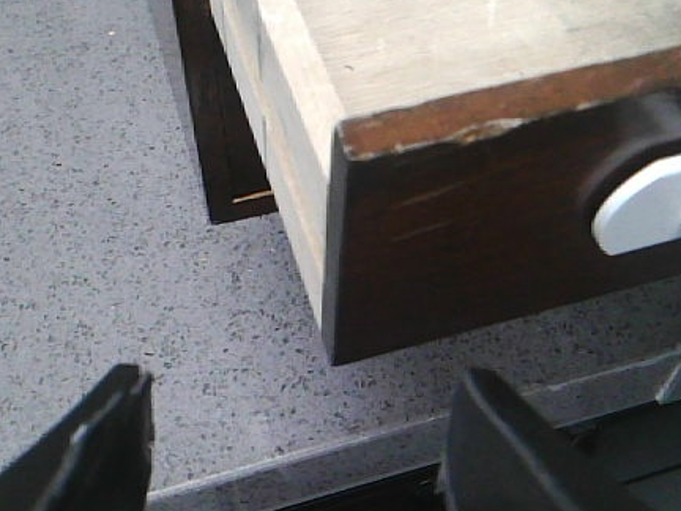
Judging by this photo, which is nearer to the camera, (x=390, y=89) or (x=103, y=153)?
(x=390, y=89)

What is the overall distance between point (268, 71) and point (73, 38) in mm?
303

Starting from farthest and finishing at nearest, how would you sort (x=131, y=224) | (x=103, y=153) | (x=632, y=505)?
(x=103, y=153), (x=131, y=224), (x=632, y=505)

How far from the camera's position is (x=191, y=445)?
0.299 meters

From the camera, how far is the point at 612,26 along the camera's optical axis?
0.267 metres

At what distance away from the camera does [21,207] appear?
36.5 centimetres

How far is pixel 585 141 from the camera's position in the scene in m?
0.146

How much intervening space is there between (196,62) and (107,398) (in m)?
0.209

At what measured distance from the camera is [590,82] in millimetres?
141

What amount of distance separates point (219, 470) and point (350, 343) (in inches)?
5.17

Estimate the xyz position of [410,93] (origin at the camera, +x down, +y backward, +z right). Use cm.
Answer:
(-5.3, -25.1, 2.3)

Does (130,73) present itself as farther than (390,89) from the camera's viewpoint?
Yes

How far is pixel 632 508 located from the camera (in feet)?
0.268

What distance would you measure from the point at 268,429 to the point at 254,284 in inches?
2.63

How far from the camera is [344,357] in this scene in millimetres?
191

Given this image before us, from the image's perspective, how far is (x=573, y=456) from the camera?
0.299 feet

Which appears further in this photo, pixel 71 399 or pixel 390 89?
pixel 71 399

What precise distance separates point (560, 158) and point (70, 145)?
0.303m

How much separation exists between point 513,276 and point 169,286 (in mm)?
196

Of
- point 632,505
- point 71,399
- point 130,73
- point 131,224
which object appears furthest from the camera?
point 130,73

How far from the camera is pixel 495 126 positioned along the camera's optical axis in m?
0.135

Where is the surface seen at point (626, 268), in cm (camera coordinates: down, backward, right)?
(0.3, -19.6, 7.0)

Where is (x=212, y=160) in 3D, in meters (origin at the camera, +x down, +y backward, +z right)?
(-0.041, -0.328, -0.055)
